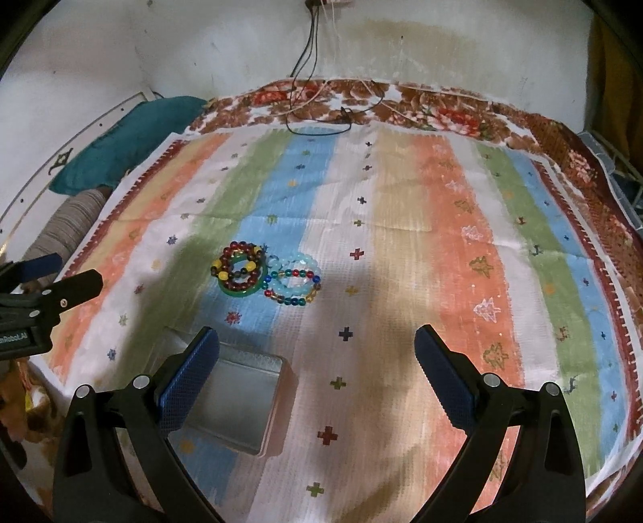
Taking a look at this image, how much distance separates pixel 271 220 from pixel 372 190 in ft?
0.602

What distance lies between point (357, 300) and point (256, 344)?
0.131 metres

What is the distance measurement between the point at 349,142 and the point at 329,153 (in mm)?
74

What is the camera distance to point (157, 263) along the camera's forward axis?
36.0cm

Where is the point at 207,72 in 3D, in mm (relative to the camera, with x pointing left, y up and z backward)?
(501, 837, -762)

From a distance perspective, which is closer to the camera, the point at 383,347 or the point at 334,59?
the point at 383,347

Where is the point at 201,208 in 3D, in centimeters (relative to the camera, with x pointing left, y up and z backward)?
(23.5, 10.7, -44.2)

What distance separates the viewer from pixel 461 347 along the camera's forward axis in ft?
0.793

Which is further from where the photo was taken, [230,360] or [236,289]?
[236,289]

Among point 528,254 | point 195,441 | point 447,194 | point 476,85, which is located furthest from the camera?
point 476,85

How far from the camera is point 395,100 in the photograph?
0.668m

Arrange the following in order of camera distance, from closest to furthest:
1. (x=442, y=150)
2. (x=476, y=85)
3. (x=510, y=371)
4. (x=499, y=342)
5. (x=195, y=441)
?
(x=195, y=441)
(x=510, y=371)
(x=499, y=342)
(x=442, y=150)
(x=476, y=85)

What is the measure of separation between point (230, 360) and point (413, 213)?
341mm

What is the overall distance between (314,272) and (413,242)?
0.150 metres

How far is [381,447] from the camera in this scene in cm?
18.3

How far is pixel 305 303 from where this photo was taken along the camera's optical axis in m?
0.298

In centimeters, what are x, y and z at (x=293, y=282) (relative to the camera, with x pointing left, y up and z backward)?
(3.6, -2.5, -31.9)

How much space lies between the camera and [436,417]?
19.6 centimetres

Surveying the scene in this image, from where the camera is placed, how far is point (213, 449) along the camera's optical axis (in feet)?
0.605

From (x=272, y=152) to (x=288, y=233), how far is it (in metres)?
0.294

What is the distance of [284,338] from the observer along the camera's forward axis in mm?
273

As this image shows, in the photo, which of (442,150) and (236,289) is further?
(442,150)

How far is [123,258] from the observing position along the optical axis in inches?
14.74
